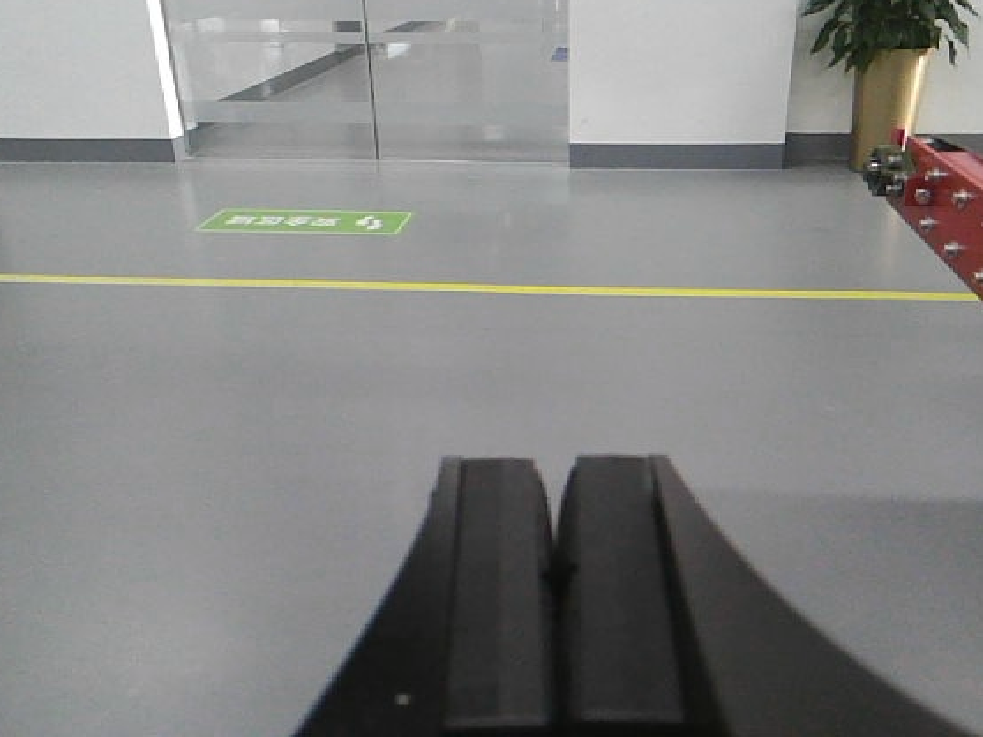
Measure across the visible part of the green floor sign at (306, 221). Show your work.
Actual size ≈ 74.3 cm
Edges: (209, 220), (406, 223)
Size in the image = √((406 − 209)² + (223 − 220)²) = 197 px
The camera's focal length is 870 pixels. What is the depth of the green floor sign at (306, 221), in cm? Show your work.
Depth = focal length × actual size / size in the image = 870 × 74.3 / 197 = 328.1 cm
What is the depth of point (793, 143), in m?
3.874
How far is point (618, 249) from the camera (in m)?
2.882
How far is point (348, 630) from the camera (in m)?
1.336
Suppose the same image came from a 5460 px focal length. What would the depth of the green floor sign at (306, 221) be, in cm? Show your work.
Depth = focal length × actual size / size in the image = 5460 × 74.3 / 197 = 2059.3 cm
